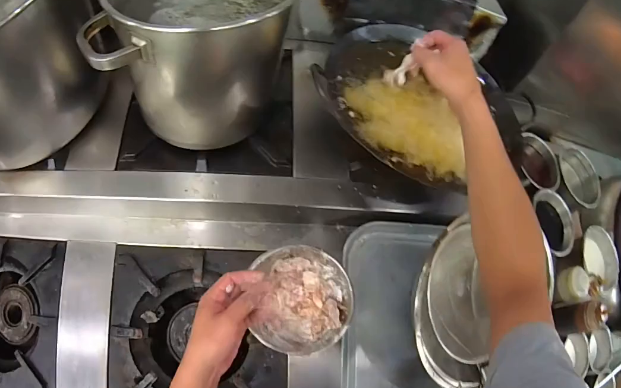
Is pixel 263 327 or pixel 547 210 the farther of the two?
pixel 547 210

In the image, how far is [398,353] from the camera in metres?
0.60

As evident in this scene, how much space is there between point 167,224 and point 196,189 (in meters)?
0.10

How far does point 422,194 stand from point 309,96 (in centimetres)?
27.9

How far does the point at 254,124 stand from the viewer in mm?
591

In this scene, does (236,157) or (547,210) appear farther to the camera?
(547,210)

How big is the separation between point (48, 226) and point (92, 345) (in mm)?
240

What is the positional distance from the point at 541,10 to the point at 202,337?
3.148ft

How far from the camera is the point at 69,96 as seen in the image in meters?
0.52

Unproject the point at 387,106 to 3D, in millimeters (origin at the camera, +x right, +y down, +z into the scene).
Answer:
(137, -155, 628)

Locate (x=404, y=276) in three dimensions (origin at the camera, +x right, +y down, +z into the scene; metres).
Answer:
(0.171, 0.147, 0.636)

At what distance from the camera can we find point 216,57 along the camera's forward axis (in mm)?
447

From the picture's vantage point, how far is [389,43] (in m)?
0.70

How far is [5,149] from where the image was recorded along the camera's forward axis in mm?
506

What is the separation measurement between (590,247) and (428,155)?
538 mm

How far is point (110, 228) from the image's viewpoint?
57.7 cm

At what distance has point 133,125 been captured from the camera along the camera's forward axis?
0.58 metres

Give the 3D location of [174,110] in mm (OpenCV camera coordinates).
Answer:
(-200, -128, 512)

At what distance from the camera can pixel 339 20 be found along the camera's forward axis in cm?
69.8

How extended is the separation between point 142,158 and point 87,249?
19.4 centimetres
